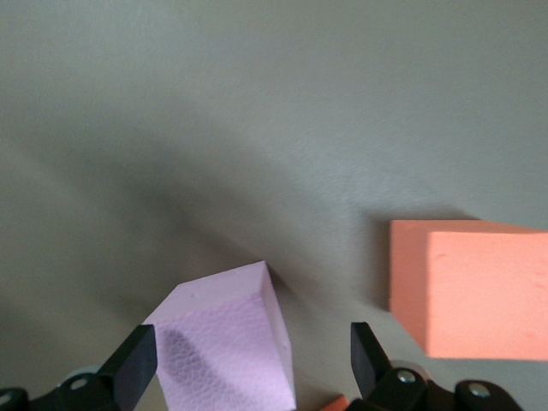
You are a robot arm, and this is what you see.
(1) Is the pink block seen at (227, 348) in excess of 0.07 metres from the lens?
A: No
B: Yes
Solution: B
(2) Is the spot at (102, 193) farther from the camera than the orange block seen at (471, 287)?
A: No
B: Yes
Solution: B
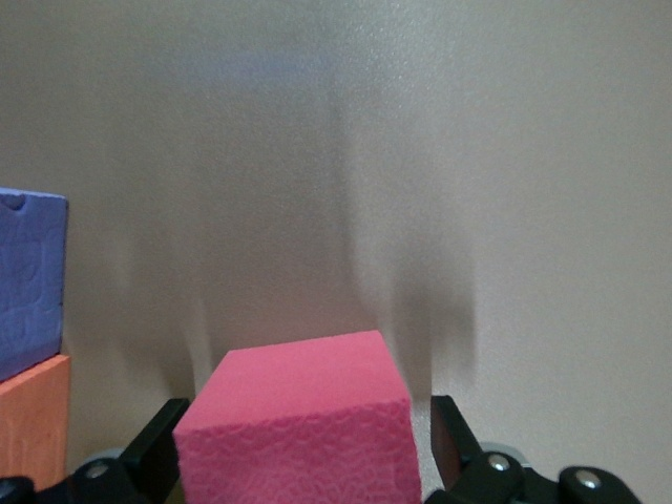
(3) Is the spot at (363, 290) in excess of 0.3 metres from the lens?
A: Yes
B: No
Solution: B
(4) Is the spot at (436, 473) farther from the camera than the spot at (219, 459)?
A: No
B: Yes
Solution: B
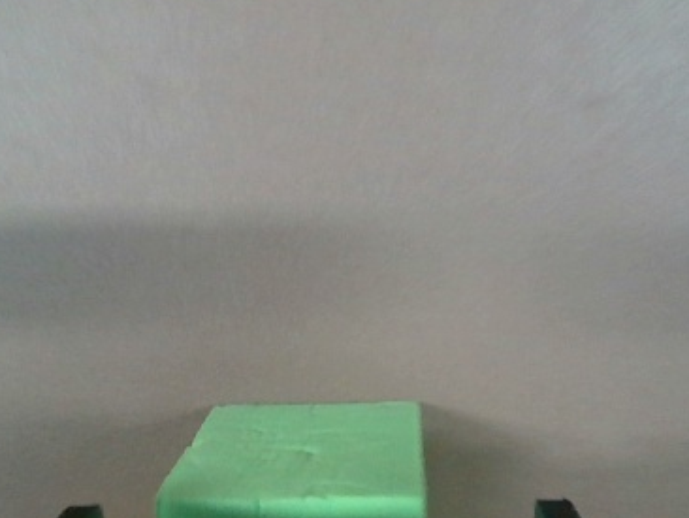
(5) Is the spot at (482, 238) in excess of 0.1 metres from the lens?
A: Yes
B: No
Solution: A
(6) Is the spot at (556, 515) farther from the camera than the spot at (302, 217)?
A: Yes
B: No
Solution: B
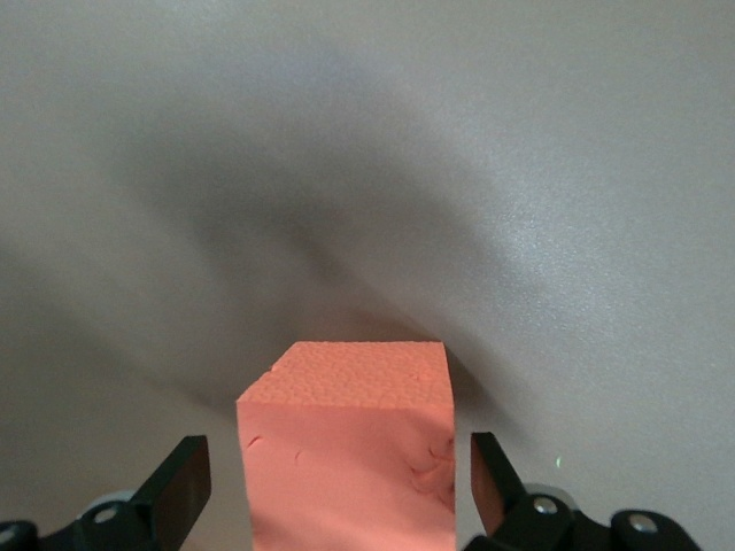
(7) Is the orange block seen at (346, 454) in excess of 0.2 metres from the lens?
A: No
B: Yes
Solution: A
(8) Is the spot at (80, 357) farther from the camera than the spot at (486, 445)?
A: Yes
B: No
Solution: A
